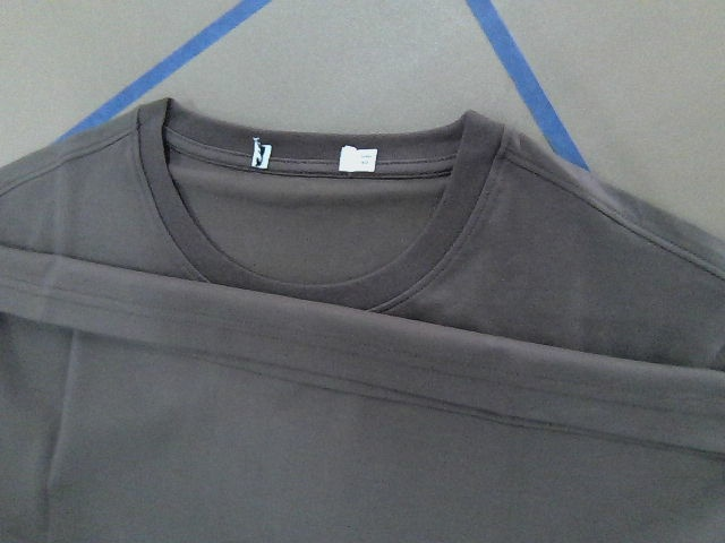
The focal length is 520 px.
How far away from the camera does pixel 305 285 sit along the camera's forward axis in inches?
10.99

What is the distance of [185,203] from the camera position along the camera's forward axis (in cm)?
29.4

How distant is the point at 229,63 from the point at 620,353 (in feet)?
0.82

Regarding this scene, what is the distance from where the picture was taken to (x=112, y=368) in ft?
1.00

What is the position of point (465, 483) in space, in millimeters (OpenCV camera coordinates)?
(50, 106, 259)

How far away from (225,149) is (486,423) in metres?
0.20

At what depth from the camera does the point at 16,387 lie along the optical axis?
32.1 centimetres

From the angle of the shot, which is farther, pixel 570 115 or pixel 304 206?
pixel 304 206

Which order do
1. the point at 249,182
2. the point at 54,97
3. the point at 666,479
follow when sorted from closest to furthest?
the point at 666,479 < the point at 249,182 < the point at 54,97

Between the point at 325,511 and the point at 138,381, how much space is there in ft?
0.42

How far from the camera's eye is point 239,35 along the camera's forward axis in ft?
0.94

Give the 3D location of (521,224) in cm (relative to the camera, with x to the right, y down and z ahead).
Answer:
(7.6, -2.2, 25.2)

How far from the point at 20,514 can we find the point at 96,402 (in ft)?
0.30

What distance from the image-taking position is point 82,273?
12.12 inches

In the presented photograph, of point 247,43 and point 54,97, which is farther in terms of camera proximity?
point 54,97

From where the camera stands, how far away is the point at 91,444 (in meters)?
0.31

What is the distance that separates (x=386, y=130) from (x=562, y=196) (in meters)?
0.09

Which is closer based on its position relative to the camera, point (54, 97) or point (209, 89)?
point (209, 89)

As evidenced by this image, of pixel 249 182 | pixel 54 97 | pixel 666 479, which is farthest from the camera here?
pixel 54 97

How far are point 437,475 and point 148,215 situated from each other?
21.1 cm

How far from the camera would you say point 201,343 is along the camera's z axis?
293 millimetres

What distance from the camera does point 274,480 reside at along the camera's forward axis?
0.28m

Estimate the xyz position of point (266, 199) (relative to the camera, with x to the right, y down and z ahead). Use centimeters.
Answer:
(-5.3, -3.8, 28.4)
